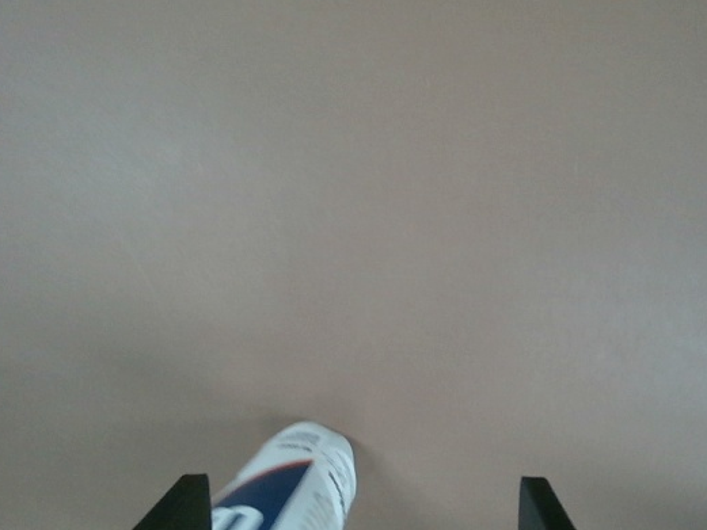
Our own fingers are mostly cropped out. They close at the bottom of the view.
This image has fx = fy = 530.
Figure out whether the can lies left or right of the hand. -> The can is positioned to the gripper's left.
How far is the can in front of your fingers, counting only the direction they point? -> In the gripper's forward direction, the gap from the tips to the can measures 0.092 m.
